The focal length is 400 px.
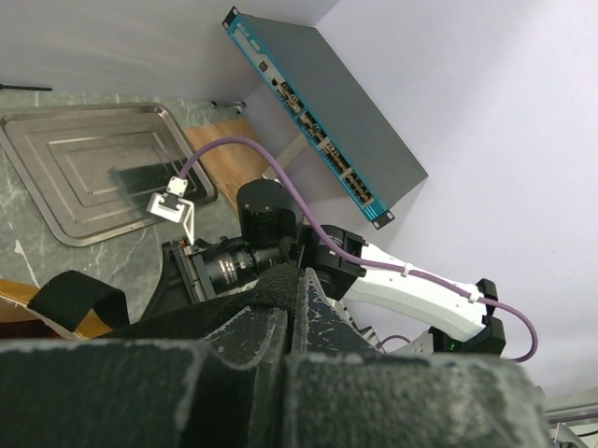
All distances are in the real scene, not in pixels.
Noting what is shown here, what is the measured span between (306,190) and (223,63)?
0.38 m

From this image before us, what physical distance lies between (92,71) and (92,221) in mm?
291

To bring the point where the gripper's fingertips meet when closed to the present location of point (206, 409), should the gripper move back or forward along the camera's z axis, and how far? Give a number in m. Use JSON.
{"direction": "back", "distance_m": 0.111}

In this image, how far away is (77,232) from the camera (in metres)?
0.66

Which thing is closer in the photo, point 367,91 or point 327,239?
point 327,239

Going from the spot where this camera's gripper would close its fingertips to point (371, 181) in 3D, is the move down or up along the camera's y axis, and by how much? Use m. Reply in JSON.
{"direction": "up", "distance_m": 0.094}

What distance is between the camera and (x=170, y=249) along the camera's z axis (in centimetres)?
43.5

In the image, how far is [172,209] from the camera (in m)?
0.46

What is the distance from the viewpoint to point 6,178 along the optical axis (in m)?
0.63

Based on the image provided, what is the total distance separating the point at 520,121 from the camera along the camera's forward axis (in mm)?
801

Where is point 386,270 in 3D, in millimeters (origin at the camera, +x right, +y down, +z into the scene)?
(108, 57, 492)

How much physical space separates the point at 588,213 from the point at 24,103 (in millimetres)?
1068

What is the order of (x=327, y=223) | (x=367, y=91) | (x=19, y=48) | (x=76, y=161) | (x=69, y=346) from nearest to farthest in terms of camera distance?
1. (x=69, y=346)
2. (x=19, y=48)
3. (x=76, y=161)
4. (x=367, y=91)
5. (x=327, y=223)

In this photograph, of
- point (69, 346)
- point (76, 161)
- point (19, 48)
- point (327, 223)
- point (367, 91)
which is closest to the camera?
point (69, 346)

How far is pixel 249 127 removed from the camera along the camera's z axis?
1110mm

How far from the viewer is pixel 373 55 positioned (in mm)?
920

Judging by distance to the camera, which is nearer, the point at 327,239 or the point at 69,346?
the point at 69,346

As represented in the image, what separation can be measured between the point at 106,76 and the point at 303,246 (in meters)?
0.58

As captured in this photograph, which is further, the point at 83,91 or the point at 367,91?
the point at 367,91

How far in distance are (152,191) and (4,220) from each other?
25.0 centimetres

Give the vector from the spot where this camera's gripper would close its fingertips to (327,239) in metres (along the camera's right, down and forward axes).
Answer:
(0.033, -0.001, 0.320)

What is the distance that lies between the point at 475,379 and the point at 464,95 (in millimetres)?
925

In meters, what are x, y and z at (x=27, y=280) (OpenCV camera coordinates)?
(-0.384, 0.080, 0.582)

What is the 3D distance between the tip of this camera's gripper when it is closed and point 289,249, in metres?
0.32

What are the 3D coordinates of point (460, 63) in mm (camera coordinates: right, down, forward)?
(340, -339, 832)

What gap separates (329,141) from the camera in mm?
714

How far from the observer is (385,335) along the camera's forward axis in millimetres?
1051
